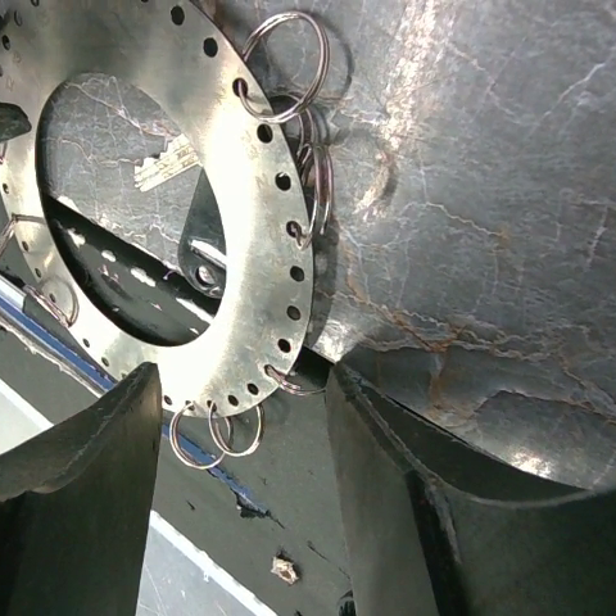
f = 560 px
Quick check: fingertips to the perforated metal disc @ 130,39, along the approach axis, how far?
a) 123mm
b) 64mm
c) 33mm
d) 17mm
b
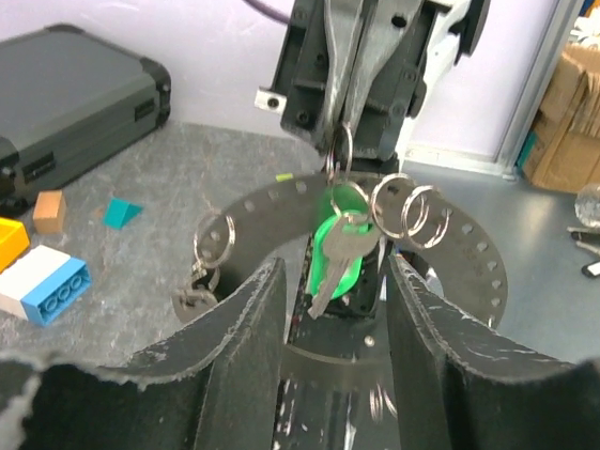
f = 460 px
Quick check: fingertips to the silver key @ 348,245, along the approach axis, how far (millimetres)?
16mm
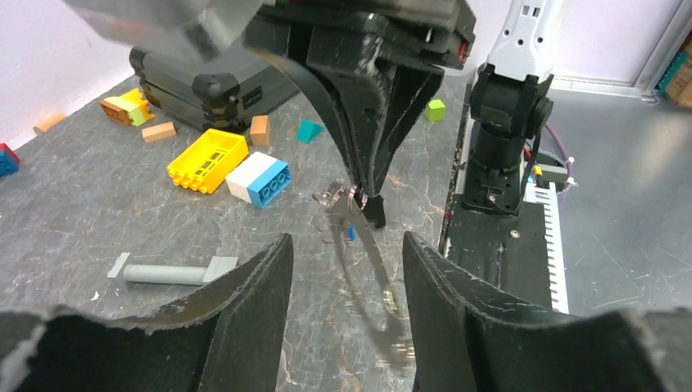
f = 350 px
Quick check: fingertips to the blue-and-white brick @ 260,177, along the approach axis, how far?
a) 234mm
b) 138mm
a
